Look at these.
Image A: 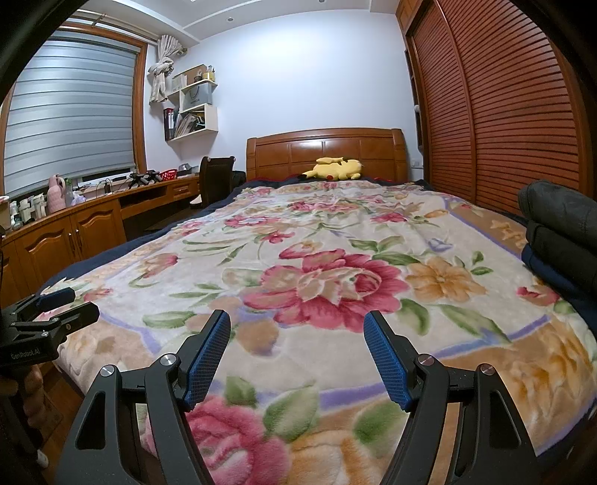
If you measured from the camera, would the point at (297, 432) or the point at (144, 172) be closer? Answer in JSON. {"answer": "point at (297, 432)"}
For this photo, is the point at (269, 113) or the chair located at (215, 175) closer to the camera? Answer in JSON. {"answer": "chair located at (215, 175)"}
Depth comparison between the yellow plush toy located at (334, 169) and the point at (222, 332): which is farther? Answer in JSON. {"answer": "yellow plush toy located at (334, 169)"}
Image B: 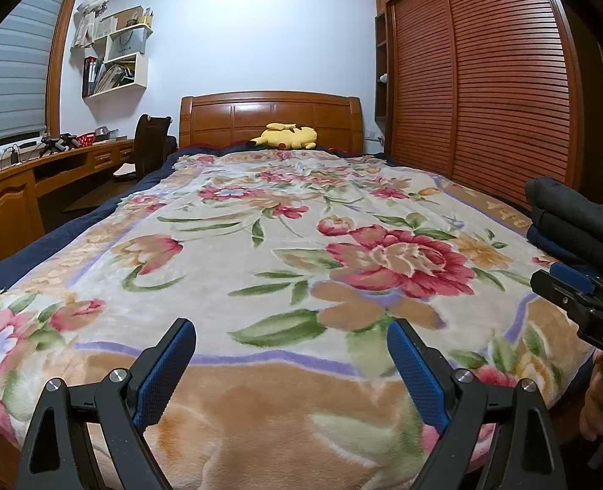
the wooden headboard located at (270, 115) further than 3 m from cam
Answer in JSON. {"answer": false}
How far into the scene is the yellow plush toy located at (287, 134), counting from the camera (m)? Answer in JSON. {"answer_m": 1.6}
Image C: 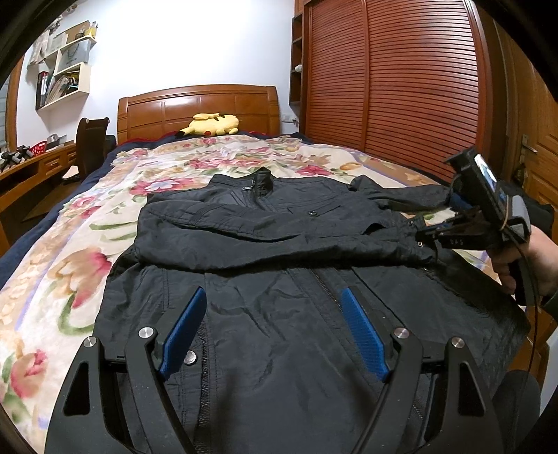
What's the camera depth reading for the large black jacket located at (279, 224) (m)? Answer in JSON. {"answer_m": 0.4}
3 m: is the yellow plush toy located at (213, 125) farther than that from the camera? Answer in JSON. {"answer": false}
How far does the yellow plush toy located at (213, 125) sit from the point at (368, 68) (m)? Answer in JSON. {"answer_m": 1.1}
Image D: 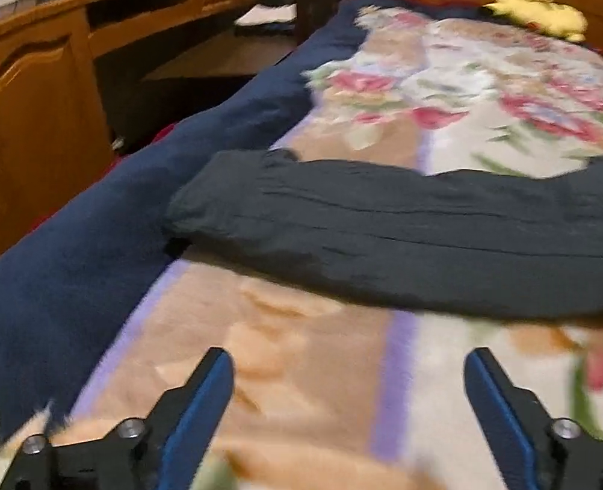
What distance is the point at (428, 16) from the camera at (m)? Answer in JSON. {"answer_m": 1.1}
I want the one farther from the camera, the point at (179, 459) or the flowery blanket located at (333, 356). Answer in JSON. {"answer": "flowery blanket located at (333, 356)"}
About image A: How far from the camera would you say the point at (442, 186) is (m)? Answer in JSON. {"answer_m": 1.1}
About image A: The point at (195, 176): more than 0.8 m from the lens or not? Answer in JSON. {"answer": true}
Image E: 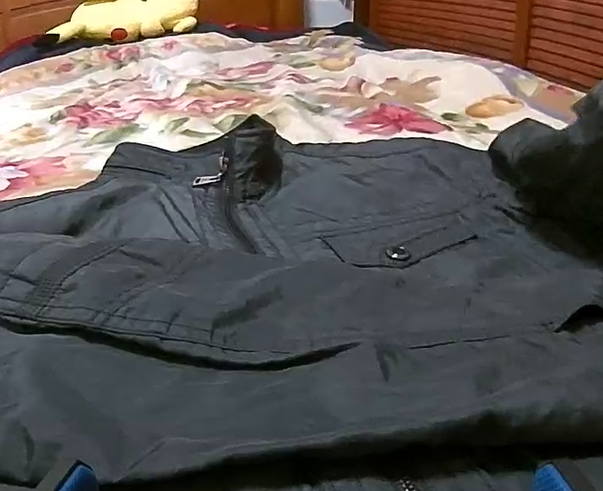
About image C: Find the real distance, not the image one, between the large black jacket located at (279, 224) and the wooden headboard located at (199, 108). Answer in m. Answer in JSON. {"answer_m": 1.6}
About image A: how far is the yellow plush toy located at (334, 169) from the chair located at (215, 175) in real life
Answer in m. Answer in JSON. {"answer_m": 0.9}
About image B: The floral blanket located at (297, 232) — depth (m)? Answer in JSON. {"answer_m": 0.5}
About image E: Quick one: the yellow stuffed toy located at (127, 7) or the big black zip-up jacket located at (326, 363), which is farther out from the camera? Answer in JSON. {"answer": "yellow stuffed toy"}
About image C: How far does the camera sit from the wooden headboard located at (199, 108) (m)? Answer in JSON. {"answer_m": 1.4}
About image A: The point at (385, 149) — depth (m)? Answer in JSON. {"answer_m": 1.6}
